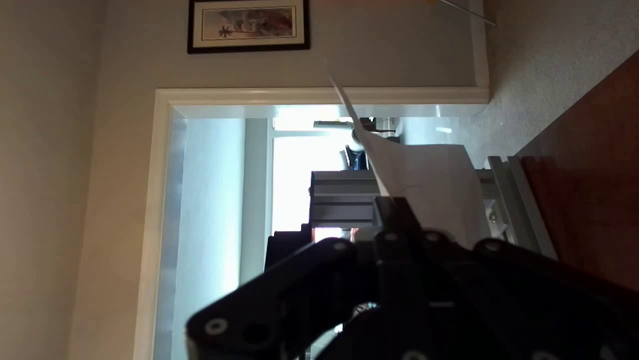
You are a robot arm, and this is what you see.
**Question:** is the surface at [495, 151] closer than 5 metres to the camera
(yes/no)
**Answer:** yes

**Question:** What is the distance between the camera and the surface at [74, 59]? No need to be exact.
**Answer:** 2.3 metres

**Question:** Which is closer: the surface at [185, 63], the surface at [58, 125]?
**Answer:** the surface at [58, 125]

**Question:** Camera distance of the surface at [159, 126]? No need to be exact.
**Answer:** 2.4 metres

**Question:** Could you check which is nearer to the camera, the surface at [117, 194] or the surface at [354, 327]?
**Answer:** the surface at [354, 327]

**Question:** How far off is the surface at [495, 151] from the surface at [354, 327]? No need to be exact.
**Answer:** 2.5 metres

